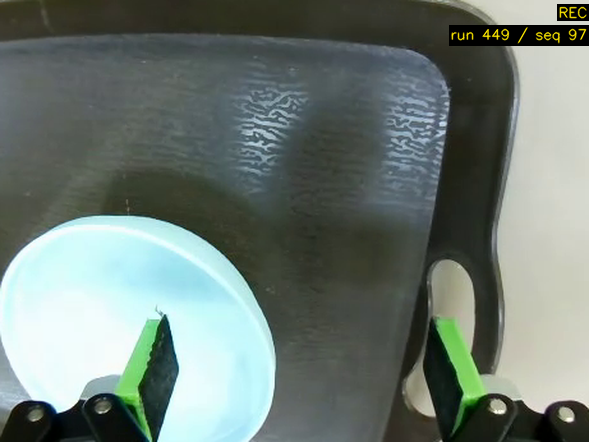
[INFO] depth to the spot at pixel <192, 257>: 5.6 inches
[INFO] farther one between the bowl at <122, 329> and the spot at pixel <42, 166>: the spot at pixel <42, 166>
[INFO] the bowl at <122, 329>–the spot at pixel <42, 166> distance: 3.5 inches
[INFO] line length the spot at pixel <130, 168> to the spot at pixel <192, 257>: 2.7 inches
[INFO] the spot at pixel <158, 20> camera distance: 6.3 inches
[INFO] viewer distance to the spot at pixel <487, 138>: 6.3 inches
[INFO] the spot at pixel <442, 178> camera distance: 7.2 inches
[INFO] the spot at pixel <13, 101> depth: 7.1 inches
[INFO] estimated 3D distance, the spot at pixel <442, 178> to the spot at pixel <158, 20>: 5.1 inches
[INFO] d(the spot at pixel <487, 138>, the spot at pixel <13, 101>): 8.0 inches
